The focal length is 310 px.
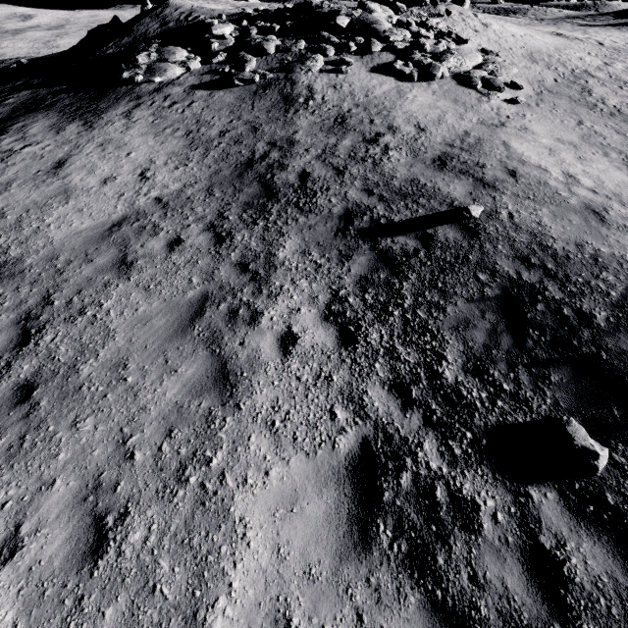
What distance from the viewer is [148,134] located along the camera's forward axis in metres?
11.0

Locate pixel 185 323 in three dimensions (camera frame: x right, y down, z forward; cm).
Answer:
(-232, 17, 569)

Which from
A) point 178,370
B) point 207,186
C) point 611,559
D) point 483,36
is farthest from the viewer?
point 483,36

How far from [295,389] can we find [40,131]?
44.8 ft

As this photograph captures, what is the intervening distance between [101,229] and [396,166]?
825 centimetres

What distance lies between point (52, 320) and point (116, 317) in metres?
1.21

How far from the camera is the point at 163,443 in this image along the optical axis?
4.18m

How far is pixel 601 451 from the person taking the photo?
12.7ft

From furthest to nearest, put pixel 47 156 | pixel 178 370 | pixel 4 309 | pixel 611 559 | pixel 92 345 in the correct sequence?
pixel 47 156, pixel 4 309, pixel 92 345, pixel 178 370, pixel 611 559

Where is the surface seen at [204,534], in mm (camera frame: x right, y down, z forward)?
(-1195, 2406, 3430)

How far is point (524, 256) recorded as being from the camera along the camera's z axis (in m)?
6.52

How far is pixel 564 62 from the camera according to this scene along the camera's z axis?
17.0 metres

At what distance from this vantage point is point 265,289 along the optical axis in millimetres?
6148

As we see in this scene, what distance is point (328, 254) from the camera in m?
6.96

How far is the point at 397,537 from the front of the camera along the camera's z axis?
135 inches

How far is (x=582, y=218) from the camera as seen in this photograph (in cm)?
723

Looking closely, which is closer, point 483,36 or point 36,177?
point 36,177

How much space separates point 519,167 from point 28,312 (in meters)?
12.6

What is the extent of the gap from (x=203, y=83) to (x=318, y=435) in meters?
15.4

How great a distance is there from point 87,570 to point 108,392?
2263 mm

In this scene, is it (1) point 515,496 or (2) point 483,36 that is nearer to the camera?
(1) point 515,496

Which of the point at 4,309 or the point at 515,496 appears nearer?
the point at 515,496

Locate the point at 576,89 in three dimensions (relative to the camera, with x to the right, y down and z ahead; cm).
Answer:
(1209, -1033, 1446)
